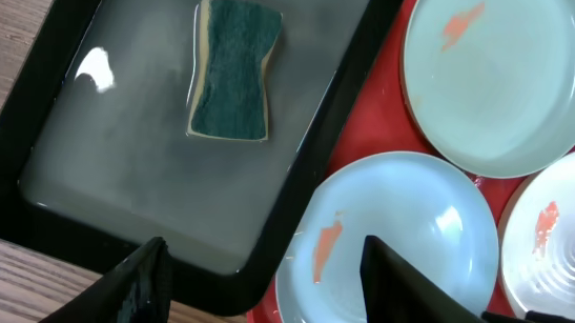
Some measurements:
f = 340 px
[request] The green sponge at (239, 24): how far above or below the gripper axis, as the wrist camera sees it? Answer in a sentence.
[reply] Moving 4.0 centimetres up aligns it.
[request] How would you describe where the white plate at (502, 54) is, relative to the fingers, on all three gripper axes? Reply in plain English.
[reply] About 19.8 centimetres to the right, 0.8 centimetres up and 21.3 centimetres forward.
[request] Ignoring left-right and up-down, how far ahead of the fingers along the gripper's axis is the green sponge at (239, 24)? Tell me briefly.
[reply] 15.2 centimetres in the pointing direction.
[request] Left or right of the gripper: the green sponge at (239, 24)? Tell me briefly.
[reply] Left, I think.
